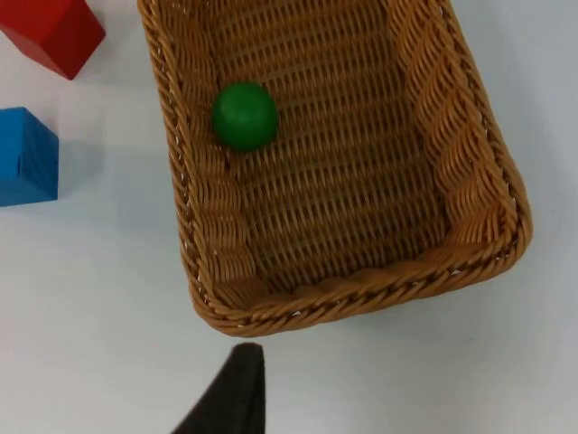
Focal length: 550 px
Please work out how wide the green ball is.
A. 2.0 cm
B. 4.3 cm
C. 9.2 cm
B.
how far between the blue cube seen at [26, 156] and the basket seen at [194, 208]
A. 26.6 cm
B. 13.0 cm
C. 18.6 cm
B.
